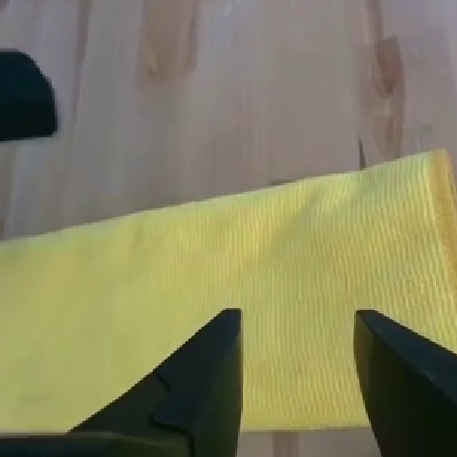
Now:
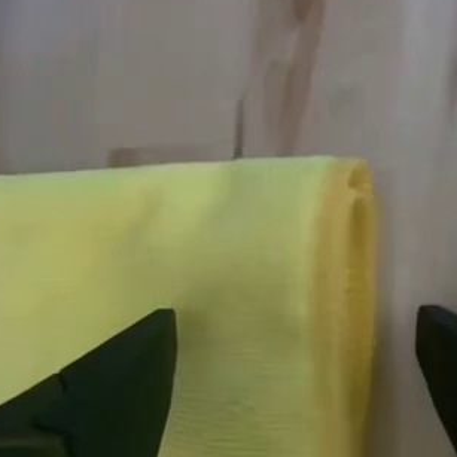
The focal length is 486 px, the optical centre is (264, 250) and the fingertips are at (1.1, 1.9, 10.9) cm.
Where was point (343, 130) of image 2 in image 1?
[429, 147]
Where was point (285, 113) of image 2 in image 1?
[389, 144]
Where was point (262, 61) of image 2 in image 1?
[369, 118]
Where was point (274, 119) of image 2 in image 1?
[383, 148]
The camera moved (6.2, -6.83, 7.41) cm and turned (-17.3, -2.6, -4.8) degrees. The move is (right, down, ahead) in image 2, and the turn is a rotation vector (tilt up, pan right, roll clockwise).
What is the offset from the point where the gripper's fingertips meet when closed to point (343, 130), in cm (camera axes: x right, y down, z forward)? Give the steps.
Same point in image 1: (429, 147)
Lens distortion: small
Corrected for the turn = (429, 147) rotated by (17.3, 2.6, 4.8) degrees = (491, -8)
Parallax in x = 491 − 343 = 148 px
Pixels from centre = 491 − 264 = 227 px
Depth = (focal length × move right − pixels from centre × move ahead) / parallax = (486 × 6.2 − 227 × 7.41) / 148 = (3013.2 − 1682.07) / 148 = 1331.13 / 148 = 9.0 cm
Right of the camera = (x − centre x) × depth / focal length = (343 − 264) × 9.0 / 486 = 1.5 cm
Down from the camera = (y − centre y) × depth / focal length = (130 − 250) × 9.0 / 486 = -2.2 cm
From the fingertips = (right, down, depth) − fingertips = (1.5, -2.2, 9.0) − (1.1, 1.9, 10.9) = (0.4, -4.1, -1.9) cm
Would closing now pinch that exact spot? no
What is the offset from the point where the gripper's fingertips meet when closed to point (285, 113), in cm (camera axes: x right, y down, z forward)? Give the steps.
Same point in image 1: (389, 144)
Lens distortion: small
Corrected for the turn = (389, 144) rotated by (17.3, 2.6, 4.8) degrees = (446, -15)
Parallax in x = 446 − 285 = 161 px
Pixels from centre = 446 − 264 = 182 px
Depth = (focal length × move right − pixels from centre × move ahead) / parallax = (486 × 6.2 − 182 × 7.41) / 161 = (3013.2 − 1348.62) / 161 = 1664.58 / 161 = 10.3 cm
Right of the camera = (x − centre x) × depth / focal length = (285 − 264) × 10.3 / 486 = 0.4 cm
Down from the camera = (y − centre y) × depth / focal length = (113 − 250) × 10.3 / 486 = -2.9 cm
From the fingertips = (right, down, depth) − fingertips = (0.4, -2.9, 10.3) − (1.1, 1.9, 10.9) = (-0.7, -4.8, -0.6) cm
Would closing now pinch that exact spot? no
